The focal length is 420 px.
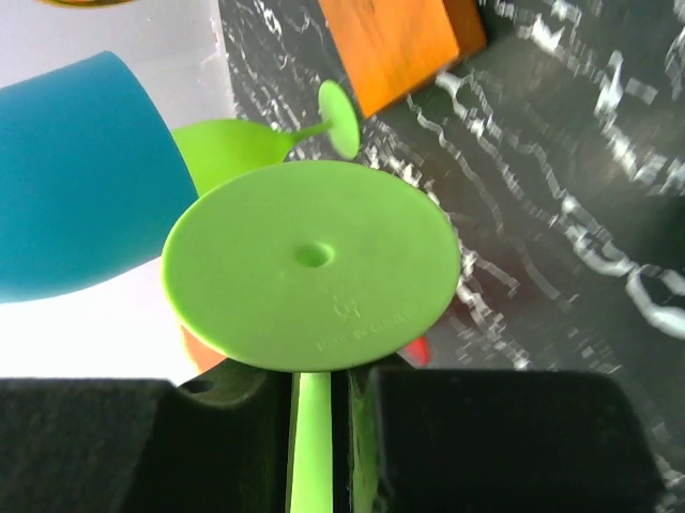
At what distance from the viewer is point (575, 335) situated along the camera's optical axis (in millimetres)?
246

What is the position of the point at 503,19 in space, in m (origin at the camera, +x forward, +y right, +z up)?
(0.196, 0.076, 0.114)

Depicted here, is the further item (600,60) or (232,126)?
(232,126)

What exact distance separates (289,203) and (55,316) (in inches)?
37.86

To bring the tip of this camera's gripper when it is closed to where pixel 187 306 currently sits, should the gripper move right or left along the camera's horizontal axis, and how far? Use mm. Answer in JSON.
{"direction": "left", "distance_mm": 26}

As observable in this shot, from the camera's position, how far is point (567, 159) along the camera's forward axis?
0.652 ft

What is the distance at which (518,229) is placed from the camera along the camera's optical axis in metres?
0.249

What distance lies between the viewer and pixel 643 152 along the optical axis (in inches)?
6.54

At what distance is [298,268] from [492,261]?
215 mm

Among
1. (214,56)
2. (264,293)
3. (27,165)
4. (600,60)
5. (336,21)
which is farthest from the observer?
(214,56)

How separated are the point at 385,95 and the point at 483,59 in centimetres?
7.4

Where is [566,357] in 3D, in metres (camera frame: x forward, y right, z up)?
(0.262, 0.140, -0.061)

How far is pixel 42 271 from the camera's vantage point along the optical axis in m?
0.142

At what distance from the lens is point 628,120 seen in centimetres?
16.6

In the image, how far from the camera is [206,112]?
0.797 m

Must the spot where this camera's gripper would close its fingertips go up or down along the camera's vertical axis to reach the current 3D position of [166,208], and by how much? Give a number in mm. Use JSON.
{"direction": "up", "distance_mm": 36}

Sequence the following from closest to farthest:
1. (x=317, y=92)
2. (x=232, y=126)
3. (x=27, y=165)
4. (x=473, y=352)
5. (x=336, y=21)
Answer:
(x=27, y=165) < (x=336, y=21) < (x=232, y=126) < (x=473, y=352) < (x=317, y=92)

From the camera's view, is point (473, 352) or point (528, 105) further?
point (473, 352)

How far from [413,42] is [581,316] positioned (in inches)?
7.02

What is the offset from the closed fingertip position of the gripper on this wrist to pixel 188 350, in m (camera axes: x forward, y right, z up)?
(0.478, -0.223, -0.117)

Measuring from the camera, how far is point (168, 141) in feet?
0.487

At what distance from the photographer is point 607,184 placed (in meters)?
0.186

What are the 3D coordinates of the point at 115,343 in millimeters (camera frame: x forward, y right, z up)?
(867, -473, -173)

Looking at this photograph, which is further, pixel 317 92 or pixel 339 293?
pixel 317 92

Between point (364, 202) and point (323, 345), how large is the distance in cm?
5.0

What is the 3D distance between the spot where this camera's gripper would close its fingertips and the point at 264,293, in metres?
0.055
